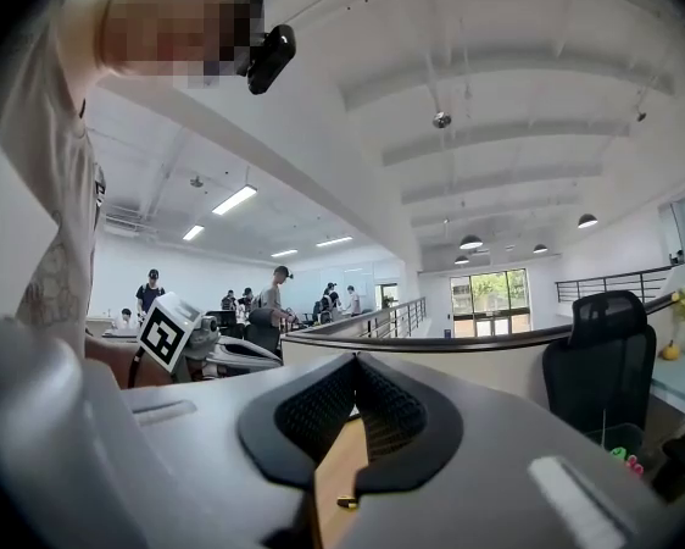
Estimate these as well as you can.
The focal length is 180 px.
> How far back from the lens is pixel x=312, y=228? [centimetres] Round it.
641 cm
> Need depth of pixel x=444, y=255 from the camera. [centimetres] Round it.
590 cm
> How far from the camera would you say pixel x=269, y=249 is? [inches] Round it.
293 in
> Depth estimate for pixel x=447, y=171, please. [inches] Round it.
131 in
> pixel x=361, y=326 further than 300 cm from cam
No
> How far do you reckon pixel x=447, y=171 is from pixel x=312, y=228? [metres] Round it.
4.61 m
